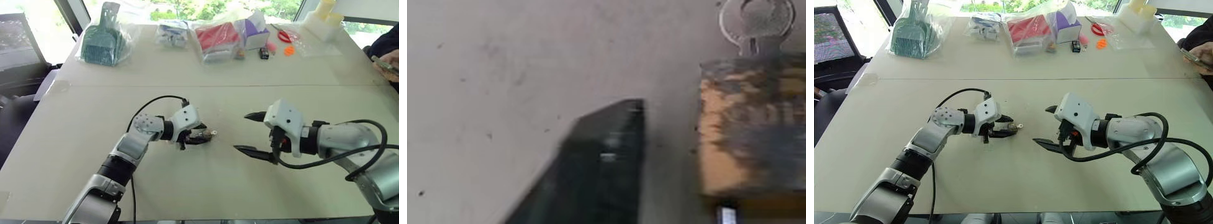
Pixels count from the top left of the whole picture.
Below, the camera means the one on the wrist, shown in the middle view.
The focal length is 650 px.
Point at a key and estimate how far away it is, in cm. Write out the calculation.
Position in the image: (756, 22)
Edge pixels: (720, 22), (793, 22)
Size in the image = 793 - 720 = 73 px
Physical size ≈ 1.3 cm
Depth = focal length × physical size / size in the image = 650 × 1.3 / 73 = 11.6 cm
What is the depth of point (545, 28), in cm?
11.5
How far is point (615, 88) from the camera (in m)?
0.108
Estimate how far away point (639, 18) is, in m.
0.115
